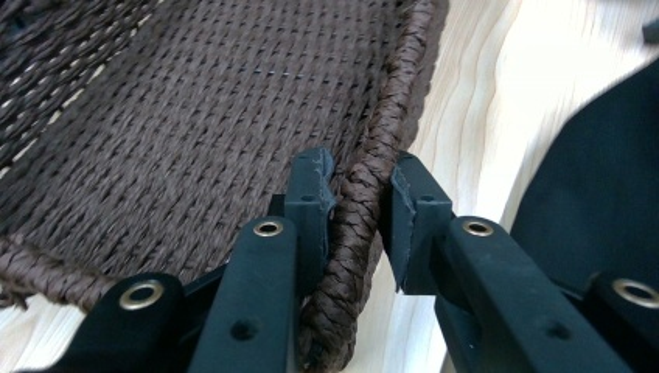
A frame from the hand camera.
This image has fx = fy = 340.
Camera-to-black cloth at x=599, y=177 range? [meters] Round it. 0.19 m
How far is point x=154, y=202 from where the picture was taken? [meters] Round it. 0.19 m
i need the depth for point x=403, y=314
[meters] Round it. 0.18 m
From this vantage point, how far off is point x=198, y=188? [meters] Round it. 0.19 m
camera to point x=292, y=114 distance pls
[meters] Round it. 0.21 m
